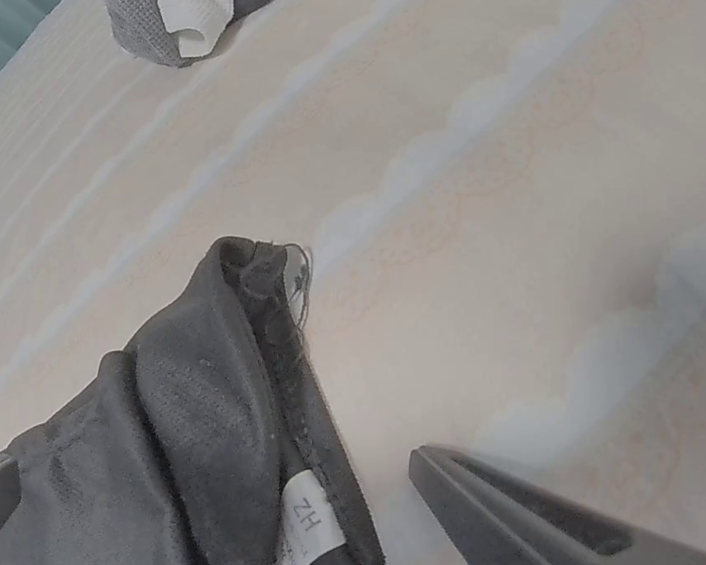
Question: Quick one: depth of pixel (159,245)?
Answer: approximately 0.170 metres

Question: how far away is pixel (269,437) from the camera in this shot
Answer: approximately 0.100 metres

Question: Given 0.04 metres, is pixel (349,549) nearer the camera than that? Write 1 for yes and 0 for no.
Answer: 0

